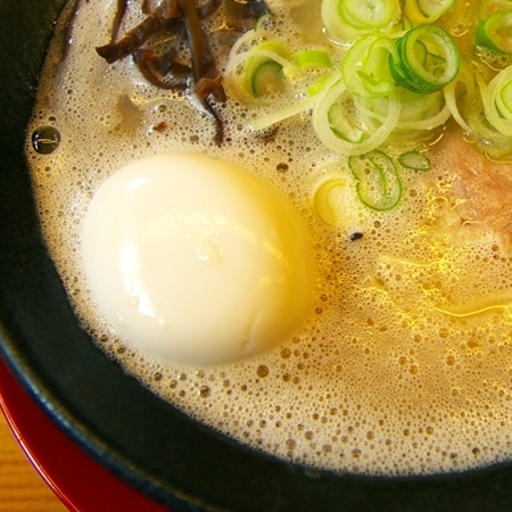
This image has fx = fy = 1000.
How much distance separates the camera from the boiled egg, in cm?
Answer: 20.4 cm
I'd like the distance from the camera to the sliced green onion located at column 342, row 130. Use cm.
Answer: 23.3 cm
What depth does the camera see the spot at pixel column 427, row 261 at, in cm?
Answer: 22.4 cm
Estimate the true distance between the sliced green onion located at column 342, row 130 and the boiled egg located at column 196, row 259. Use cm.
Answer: 4.8 cm
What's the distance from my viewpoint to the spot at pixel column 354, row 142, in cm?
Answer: 23.1 cm
